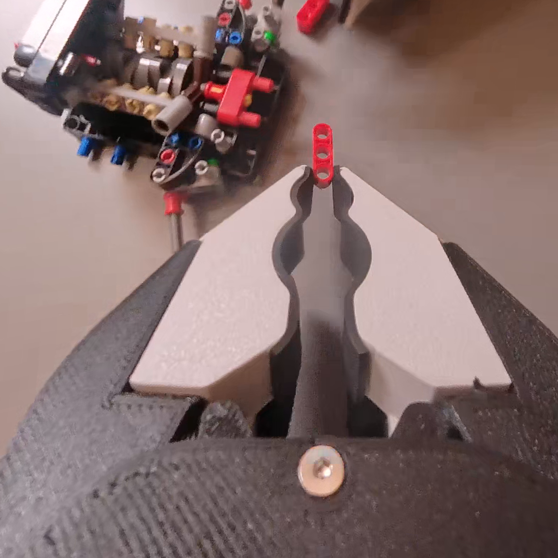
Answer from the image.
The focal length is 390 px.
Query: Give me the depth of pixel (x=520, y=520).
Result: 4.9 centimeters
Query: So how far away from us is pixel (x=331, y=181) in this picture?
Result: 13.4 centimeters
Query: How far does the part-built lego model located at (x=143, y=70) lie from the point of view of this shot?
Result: 14.4 centimeters
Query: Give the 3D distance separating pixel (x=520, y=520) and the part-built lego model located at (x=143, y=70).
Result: 16.6 centimeters
